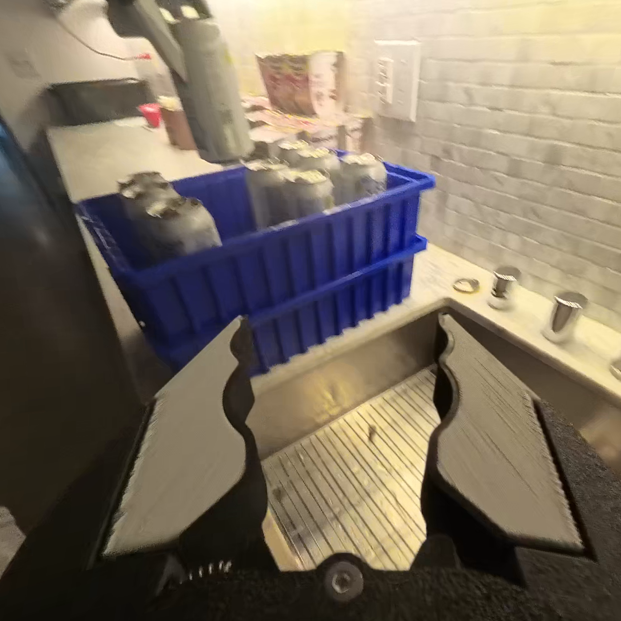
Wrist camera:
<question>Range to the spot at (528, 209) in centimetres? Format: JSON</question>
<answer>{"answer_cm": 55.9}</answer>
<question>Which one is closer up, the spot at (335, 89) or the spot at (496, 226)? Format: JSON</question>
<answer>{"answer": "spot at (496, 226)"}</answer>
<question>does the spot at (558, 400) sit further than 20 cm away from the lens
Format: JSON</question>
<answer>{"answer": true}</answer>
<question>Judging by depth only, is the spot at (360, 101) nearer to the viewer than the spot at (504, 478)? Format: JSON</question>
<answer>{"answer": false}</answer>
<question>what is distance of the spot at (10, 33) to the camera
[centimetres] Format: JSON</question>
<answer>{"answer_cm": 238.3}</answer>
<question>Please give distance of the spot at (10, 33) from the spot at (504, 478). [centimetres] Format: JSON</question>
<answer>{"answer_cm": 323.5}</answer>
